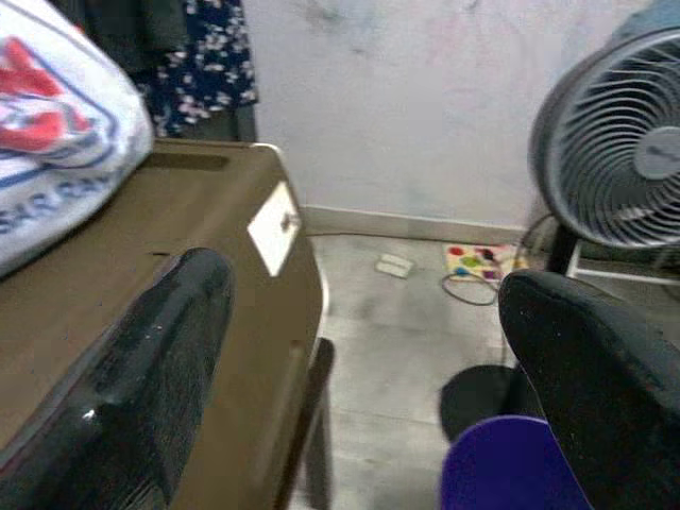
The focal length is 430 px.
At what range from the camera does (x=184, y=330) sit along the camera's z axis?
7.0 cm

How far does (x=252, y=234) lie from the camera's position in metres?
0.345

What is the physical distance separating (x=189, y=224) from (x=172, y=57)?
739 mm

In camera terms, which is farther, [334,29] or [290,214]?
[334,29]

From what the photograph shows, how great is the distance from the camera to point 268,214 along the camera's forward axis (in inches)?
14.94

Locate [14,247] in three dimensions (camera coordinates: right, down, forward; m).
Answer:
(-0.205, -0.004, 0.269)

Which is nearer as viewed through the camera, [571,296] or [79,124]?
[571,296]

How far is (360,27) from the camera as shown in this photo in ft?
4.111

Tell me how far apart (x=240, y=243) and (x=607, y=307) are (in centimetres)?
28.2

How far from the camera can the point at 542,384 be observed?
0.086 meters

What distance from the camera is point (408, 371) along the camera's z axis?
1.077 meters

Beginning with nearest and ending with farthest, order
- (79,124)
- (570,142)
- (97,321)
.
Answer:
1. (97,321)
2. (79,124)
3. (570,142)

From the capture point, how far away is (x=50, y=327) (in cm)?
23.6

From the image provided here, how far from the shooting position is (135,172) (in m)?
0.402

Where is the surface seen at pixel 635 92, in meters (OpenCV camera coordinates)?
(0.333, -0.183, 0.492)

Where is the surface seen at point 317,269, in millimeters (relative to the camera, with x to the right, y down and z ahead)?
(-30, 18, 483)

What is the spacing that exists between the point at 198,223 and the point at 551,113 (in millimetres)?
450

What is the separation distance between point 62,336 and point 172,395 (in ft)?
0.668

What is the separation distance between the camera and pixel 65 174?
29.3 cm

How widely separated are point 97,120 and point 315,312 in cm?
26.2

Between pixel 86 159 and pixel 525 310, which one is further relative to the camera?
pixel 86 159

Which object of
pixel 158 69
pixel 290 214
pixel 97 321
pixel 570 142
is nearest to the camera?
pixel 97 321

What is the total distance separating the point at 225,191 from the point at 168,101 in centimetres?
67.4
